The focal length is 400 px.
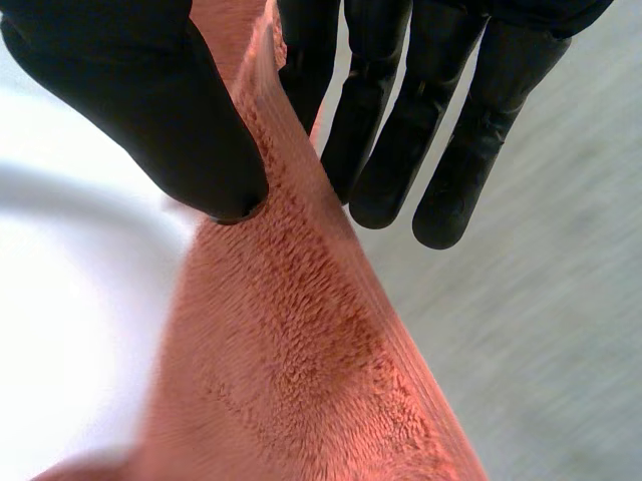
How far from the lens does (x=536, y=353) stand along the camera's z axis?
0.51m

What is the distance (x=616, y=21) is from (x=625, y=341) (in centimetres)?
40.7

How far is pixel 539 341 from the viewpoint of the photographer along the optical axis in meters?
0.51

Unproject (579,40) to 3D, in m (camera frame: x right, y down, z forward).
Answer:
(0.351, -0.264, 0.525)

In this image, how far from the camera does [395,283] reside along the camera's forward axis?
1.972 feet

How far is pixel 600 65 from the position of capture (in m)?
0.51

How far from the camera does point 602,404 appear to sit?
47.2 centimetres

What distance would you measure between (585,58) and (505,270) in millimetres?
300

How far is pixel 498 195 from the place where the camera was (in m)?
0.55

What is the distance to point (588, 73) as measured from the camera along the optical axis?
51.5cm

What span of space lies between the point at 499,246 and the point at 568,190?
111 millimetres

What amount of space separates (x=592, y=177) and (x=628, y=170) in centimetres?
3.8

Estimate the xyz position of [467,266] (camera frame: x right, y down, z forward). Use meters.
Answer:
(0.213, 0.041, 0.558)

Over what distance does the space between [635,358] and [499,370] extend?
0.15 meters

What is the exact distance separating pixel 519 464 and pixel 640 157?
41.5 cm

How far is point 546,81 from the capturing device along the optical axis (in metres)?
0.54

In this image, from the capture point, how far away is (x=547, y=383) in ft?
1.64

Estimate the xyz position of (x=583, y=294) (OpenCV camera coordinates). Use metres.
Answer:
(0.334, 0.072, 0.493)
